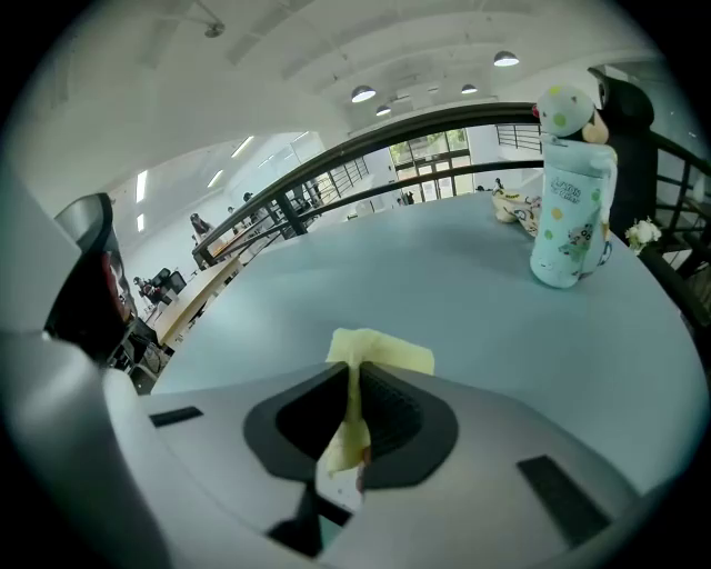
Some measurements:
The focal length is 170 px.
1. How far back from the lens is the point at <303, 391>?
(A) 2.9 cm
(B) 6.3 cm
B
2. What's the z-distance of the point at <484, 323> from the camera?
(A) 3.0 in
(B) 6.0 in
B
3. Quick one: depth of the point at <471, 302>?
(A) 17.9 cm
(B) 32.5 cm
A
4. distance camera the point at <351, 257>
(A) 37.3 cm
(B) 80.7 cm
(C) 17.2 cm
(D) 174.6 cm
A
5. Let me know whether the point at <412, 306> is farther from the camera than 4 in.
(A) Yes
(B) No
A
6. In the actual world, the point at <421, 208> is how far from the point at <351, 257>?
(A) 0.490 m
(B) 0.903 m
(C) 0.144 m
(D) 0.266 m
D
